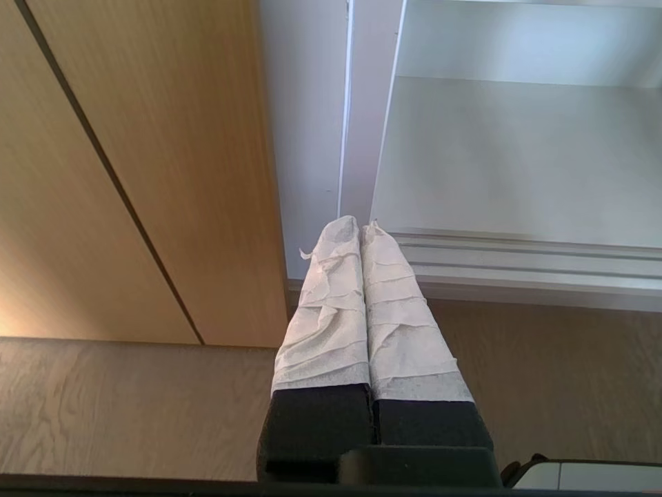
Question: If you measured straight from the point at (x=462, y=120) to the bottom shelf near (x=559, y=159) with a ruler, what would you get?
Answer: Around 0.227 m.

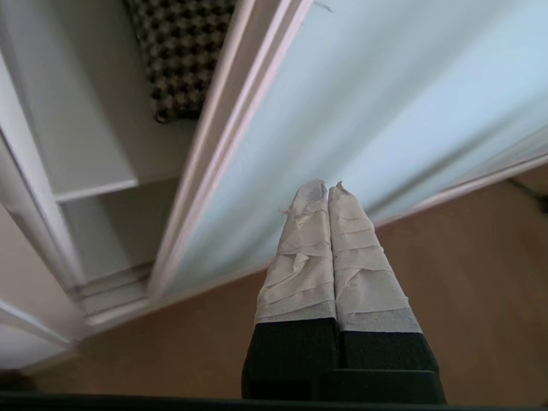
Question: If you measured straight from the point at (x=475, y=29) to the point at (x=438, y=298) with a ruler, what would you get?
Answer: Around 1.188 m.

